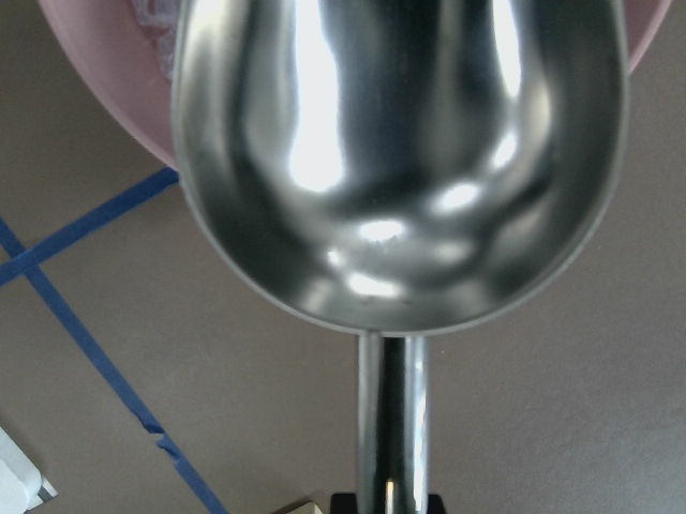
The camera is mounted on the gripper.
Operator: From this vantage point, how far off is point (226, 364) in mm? No need to be exact.
Robot: Depth: 289 millimeters.
Operator: Is distance camera to point (621, 382) smaller than 100 millimeters? Yes or no?
Robot: no
Operator: Compute the depth of point (629, 223) in camera coordinates. Measure in mm. No need to be exact.
Robot: About 270 millimeters from the camera.
Operator: So how far away from us is point (27, 230) in this picture in mm? No need to be exact.
Robot: I'd say 265 millimeters.
Operator: i need the depth for point (40, 203)
Measure in mm. No need to be exact.
Robot: It's roughly 262 millimeters from the lens.
Operator: i need the depth for point (450, 395)
Measure in mm. No need to be exact.
Robot: Around 298 millimeters.
